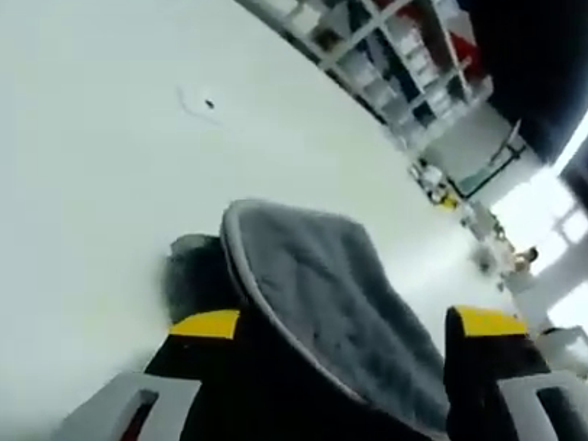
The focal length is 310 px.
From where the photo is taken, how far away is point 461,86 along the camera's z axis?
11.227 feet

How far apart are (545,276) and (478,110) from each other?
136.82 inches

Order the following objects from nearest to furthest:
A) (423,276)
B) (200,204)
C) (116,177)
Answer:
(116,177) → (200,204) → (423,276)

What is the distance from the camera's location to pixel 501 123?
4.549 metres

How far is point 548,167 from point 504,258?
5290 mm

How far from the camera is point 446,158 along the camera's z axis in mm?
5084

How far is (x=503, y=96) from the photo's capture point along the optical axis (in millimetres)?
4269

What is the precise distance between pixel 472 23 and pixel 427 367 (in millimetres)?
4878

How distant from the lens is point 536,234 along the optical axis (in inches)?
171.59

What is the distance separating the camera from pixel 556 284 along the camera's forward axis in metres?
3.967

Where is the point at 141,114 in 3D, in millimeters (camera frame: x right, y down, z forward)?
(-108, -67, 184)

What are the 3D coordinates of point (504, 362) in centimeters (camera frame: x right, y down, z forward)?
(5.9, 4.6, 6.9)

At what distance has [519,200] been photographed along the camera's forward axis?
4668 mm

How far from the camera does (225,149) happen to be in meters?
0.243

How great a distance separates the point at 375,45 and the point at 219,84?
11.537 feet

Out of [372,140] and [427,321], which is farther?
[372,140]

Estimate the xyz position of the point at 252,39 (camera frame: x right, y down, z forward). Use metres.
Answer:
(-0.097, -0.360, 0.543)

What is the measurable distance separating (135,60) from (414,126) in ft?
14.829

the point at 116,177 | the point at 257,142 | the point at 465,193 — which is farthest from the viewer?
the point at 465,193

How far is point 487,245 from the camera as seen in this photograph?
1.004m

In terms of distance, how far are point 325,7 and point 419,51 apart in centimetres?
106.7

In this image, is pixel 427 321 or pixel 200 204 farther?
pixel 427 321

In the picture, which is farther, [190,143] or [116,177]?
[190,143]
